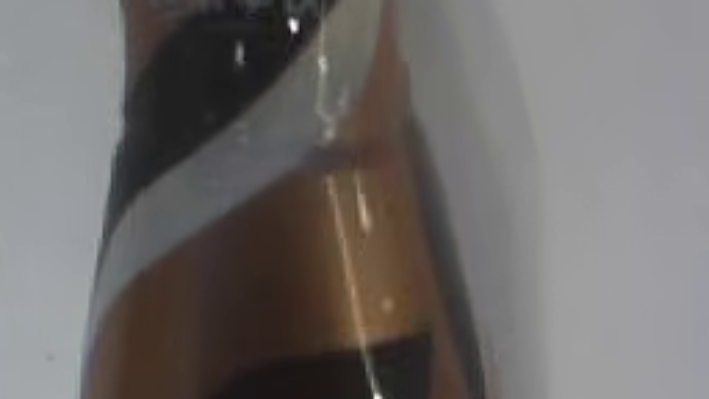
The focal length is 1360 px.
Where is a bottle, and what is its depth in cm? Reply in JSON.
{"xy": [281, 314], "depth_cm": 16.1}
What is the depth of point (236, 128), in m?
0.160
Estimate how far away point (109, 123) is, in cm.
20.6
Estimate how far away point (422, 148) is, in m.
0.205
